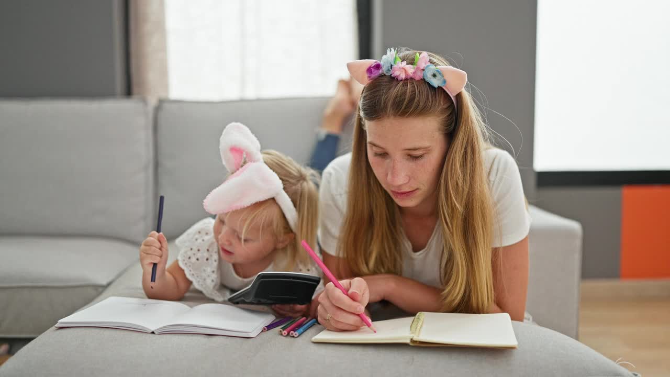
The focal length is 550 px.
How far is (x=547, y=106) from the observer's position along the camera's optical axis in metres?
3.07

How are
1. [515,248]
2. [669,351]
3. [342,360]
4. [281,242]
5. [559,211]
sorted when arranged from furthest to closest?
[559,211] > [669,351] > [281,242] > [515,248] > [342,360]

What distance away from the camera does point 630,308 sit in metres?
2.75

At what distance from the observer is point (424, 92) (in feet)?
4.04

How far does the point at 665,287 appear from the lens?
9.77ft

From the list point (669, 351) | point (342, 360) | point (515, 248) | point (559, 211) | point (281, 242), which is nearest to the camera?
point (342, 360)

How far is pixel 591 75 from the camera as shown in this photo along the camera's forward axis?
3047 mm

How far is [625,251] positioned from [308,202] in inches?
86.3

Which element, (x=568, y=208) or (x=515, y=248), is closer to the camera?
(x=515, y=248)

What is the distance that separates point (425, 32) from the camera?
9.17ft

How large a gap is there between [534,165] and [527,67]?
50 centimetres

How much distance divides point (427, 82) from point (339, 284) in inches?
19.6

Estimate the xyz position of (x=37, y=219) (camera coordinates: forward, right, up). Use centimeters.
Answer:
(226, -123, -13)

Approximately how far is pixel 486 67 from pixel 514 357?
2002 mm

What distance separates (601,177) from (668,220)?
41 cm

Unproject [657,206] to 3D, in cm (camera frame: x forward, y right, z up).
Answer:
(300, 176, -10)

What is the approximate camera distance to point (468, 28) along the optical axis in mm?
2781

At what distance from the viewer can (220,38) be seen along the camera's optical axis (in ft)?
10.1

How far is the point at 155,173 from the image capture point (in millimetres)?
2395

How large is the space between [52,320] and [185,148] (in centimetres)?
85

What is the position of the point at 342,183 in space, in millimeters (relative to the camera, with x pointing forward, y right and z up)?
(1549, 21, 14)

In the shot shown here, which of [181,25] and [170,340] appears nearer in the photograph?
[170,340]

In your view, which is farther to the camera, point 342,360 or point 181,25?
point 181,25
